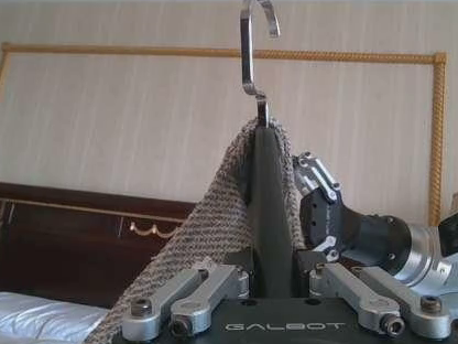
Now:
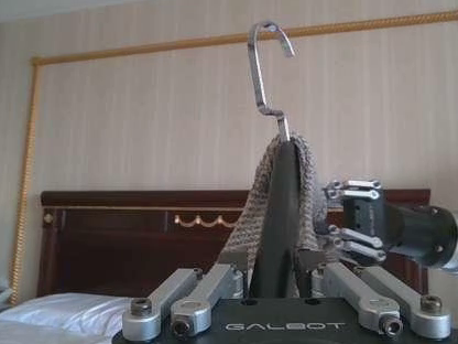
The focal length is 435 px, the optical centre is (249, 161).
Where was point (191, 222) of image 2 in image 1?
[146, 230]
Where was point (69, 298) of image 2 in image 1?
[5, 297]
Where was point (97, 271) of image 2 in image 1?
[40, 272]
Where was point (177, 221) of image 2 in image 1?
[133, 228]
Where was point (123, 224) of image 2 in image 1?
[75, 225]
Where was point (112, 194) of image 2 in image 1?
[68, 193]
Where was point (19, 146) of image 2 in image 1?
out of view
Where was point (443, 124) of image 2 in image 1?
[407, 161]
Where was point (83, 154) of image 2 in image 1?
[42, 149]
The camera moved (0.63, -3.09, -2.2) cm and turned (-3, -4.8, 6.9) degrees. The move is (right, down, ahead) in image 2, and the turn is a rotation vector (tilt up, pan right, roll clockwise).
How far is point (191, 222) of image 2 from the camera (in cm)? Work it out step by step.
In image 1: (146, 230)
Lens distortion: small
With the camera's turn undone = (146, 230) rotated by (3, 4.8, -6.9) degrees = (192, 215)
Disparity in y = 215 − 222 = -7 px, too small to triangulate
Depth by eye ≈ 206.8 cm
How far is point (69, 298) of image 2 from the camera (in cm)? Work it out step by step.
In image 1: (5, 297)
Lens distortion: small
With the camera's turn undone = (5, 297) rotated by (3, 4.8, -6.9) degrees = (70, 292)
Disparity in y = 292 − 298 = -6 px, too small to triangulate
Depth by eye ≈ 198.2 cm
